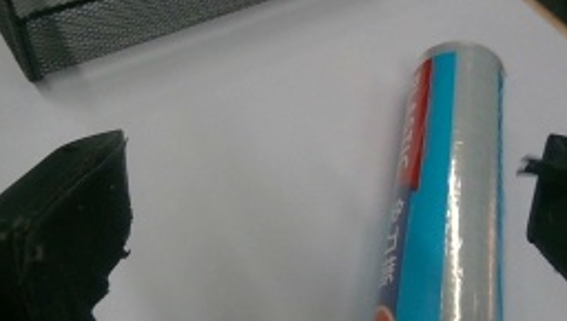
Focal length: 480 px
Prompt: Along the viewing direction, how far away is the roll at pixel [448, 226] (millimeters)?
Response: 235

